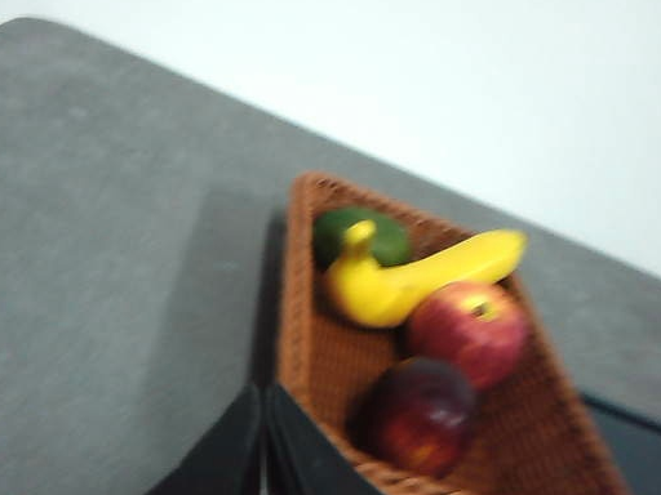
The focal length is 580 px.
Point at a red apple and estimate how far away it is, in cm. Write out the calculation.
Location: (466, 333)
Edge pixels: (432, 294), (510, 373)
Span in the image = sqrt((510 - 432)^2 + (373 - 294)^2) = 111 px
Actual span: about 6.7 cm
Depth = focal length * actual span / span in the image = 580 * 6.7 / 111 = 35.0 cm
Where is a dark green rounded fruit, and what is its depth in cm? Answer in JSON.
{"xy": [389, 240], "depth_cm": 43.8}
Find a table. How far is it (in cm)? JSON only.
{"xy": [36, 312], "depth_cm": 32.4}
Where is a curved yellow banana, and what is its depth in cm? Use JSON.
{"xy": [415, 282], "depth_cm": 40.8}
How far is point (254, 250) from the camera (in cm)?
46.1
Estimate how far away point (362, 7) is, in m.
0.651
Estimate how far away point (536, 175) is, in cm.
75.4
